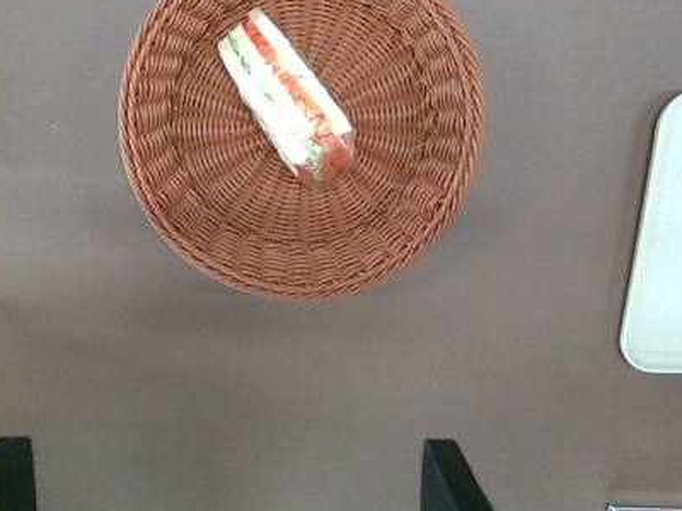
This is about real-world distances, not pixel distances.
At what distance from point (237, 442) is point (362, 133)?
32.9 centimetres

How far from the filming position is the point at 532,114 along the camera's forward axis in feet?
1.94

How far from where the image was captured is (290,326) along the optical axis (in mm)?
631

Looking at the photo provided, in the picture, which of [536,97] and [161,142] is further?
[536,97]

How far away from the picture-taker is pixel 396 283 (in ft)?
2.05

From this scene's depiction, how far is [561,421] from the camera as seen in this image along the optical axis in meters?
0.68

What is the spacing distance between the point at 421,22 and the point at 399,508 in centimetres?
47.5

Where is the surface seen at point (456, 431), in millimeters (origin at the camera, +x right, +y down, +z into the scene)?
(112, 175, 672)

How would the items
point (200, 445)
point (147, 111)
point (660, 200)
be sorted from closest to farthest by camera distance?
point (147, 111) → point (660, 200) → point (200, 445)

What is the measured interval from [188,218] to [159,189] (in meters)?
0.04

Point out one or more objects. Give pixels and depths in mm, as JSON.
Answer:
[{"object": "sandwich", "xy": [285, 99], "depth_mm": 473}]

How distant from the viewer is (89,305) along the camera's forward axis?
24.05 inches

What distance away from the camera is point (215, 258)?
558 millimetres

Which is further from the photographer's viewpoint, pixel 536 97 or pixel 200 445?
pixel 200 445

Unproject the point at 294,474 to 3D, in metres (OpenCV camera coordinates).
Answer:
(-0.049, 0.222, 0.675)

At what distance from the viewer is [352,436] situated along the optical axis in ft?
2.19

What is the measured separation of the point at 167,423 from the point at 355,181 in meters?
0.30

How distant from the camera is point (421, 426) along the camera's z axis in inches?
26.33
